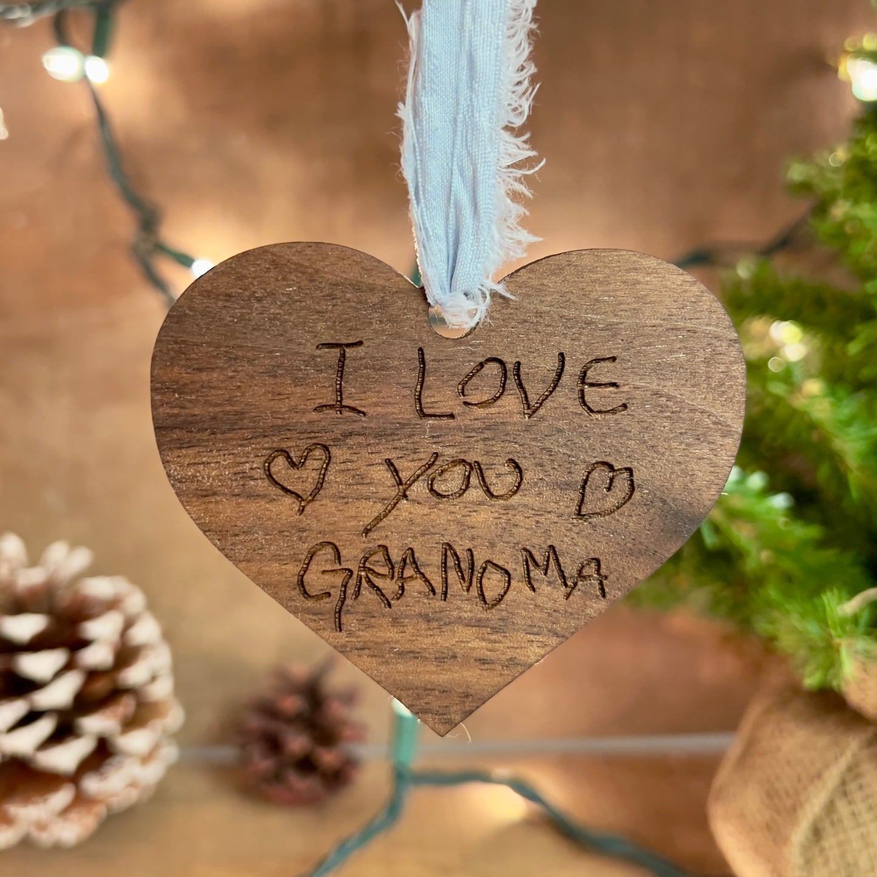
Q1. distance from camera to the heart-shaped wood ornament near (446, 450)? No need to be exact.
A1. roughly 18 cm

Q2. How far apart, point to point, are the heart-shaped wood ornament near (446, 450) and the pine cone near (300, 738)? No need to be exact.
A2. roughly 9 cm

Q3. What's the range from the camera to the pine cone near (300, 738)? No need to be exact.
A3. roughly 24 cm

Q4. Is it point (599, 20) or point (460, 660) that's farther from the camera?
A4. point (599, 20)

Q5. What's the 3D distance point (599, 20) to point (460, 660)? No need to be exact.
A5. roughly 14 cm

